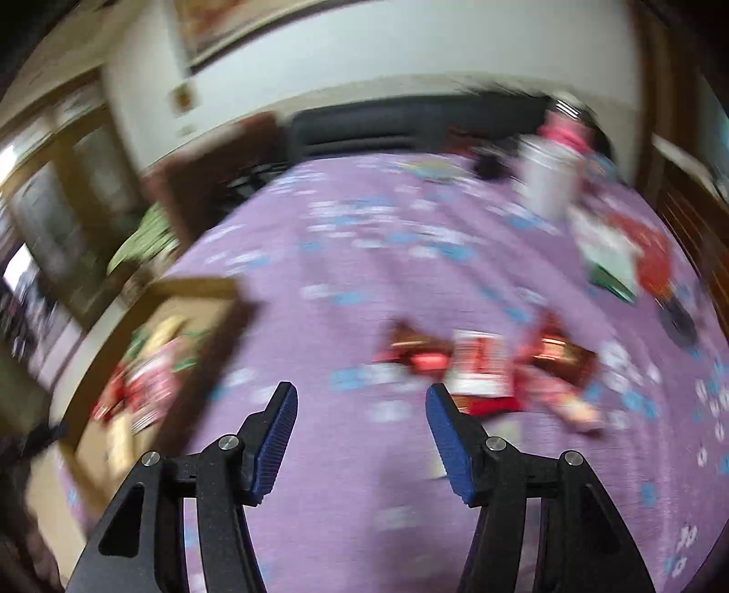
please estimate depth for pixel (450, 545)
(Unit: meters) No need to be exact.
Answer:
~0.12 meters
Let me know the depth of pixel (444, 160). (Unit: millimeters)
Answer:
~511 millimeters
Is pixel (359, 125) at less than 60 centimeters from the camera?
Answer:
no
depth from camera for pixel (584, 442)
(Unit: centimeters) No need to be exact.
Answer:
~14 centimeters
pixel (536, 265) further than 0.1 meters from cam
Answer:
yes
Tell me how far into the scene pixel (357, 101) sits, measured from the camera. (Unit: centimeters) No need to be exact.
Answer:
~132 centimeters
